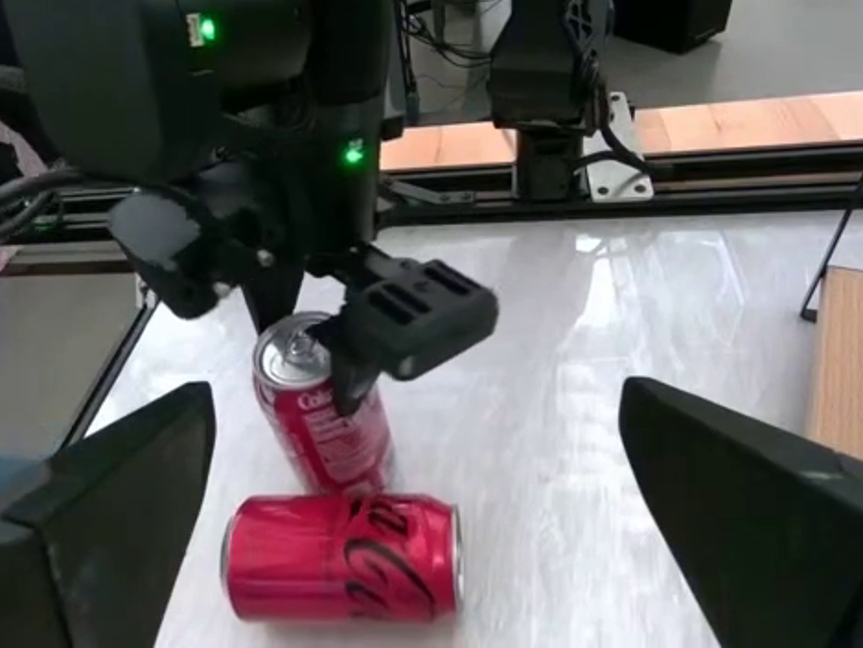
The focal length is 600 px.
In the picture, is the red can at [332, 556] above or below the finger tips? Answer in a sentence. The red can at [332, 556] appears below the finger tips in the picture.
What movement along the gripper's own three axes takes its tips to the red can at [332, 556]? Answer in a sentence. It needs 2 centimetres to the left, 16 centimetres down and 14 centimetres forward.
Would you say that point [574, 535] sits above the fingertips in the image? No.
